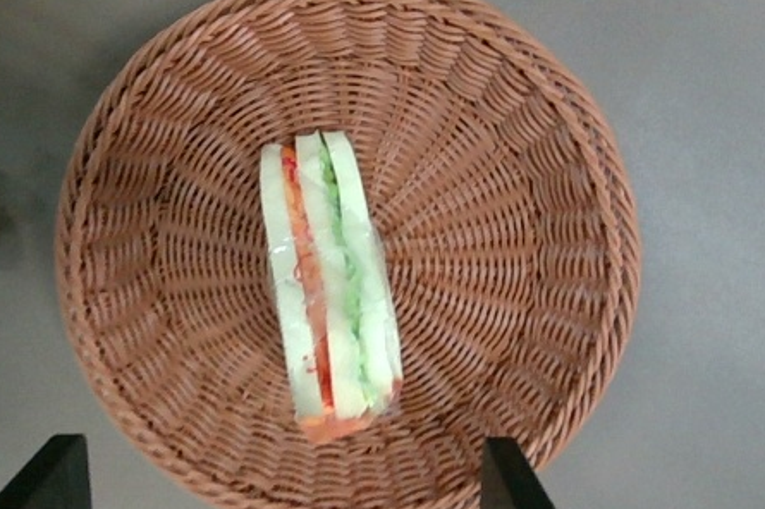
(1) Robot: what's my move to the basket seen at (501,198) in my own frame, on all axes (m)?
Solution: Roughly 0.101 metres right, 0.037 metres up and 0.207 metres forward.
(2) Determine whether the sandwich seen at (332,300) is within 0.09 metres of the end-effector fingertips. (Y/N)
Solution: N.
